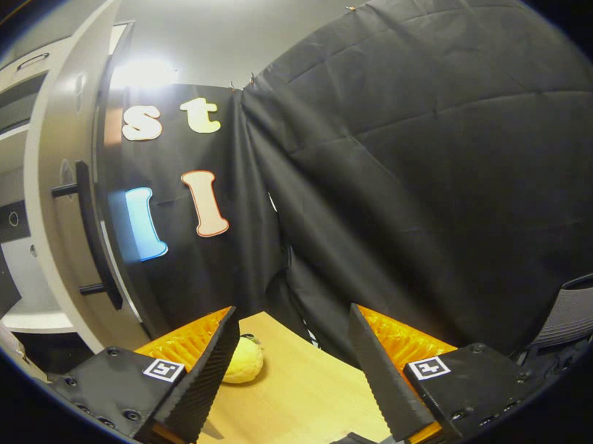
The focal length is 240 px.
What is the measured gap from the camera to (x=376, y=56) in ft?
1.755

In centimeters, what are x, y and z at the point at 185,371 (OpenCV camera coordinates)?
(-4.5, 7.1, 6.8)

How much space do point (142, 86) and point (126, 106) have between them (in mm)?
193

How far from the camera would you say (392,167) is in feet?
2.091

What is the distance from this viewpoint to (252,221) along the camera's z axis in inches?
41.67

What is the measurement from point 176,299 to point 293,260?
57.0 centimetres

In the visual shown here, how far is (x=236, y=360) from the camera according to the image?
0.476 meters

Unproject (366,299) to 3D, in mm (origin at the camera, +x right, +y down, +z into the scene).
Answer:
(251, 320, 760)

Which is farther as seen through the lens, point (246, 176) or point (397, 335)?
point (246, 176)

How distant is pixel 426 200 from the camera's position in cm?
57.9

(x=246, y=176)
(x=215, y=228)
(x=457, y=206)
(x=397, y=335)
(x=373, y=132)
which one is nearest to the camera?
(x=397, y=335)

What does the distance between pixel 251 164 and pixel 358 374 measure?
1.096 m

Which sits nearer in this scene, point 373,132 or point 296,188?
point 373,132

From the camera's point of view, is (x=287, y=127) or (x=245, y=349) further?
(x=287, y=127)

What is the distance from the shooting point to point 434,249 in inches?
22.96

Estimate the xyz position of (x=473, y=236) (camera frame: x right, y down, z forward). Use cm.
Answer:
(47.5, 5.2, 48.7)

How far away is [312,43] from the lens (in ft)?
2.285

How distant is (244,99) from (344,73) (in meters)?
0.746

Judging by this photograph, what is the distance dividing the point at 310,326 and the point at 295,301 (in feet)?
0.556

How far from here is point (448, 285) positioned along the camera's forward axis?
557 millimetres

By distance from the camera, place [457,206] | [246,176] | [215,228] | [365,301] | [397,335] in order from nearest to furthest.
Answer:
[397,335]
[457,206]
[365,301]
[215,228]
[246,176]

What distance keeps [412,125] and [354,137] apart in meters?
0.216

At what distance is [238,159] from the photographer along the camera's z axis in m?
1.094
